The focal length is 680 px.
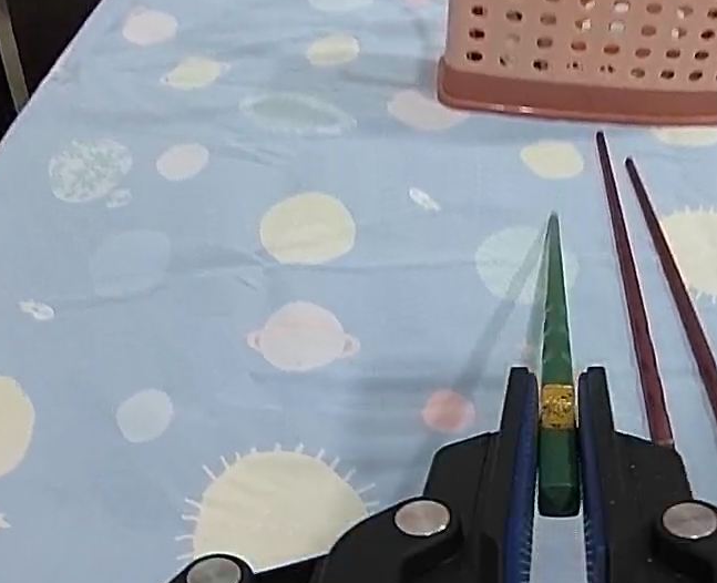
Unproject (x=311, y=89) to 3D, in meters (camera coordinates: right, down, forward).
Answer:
(-0.031, -0.120, 0.401)

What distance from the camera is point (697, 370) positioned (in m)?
0.260

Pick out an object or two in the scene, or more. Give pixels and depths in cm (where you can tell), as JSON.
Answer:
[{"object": "blue planet-print cloth", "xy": [225, 264], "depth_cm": 31.2}, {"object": "green chopstick", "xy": [554, 310]}, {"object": "pink perforated utensil holder", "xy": [602, 3], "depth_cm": 32.5}]

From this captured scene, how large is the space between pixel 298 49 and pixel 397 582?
1.324 ft

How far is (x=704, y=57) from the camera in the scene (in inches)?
13.53

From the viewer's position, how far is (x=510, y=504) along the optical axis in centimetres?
8.7

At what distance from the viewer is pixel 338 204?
33.5 cm

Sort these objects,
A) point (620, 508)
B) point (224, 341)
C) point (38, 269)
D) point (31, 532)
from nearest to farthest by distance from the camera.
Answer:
point (620, 508) → point (31, 532) → point (224, 341) → point (38, 269)

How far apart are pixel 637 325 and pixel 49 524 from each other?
0.832 feet

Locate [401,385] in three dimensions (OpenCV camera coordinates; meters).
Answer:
(0.016, 0.036, 0.266)

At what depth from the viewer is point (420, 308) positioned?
292 millimetres

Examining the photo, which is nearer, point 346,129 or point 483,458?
point 483,458

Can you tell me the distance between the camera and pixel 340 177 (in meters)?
0.349

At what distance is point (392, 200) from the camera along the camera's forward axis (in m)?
0.337

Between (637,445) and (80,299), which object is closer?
(637,445)

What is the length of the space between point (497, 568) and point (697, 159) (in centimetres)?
34.5

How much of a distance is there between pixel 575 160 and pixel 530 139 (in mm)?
30

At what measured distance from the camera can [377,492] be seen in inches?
9.32
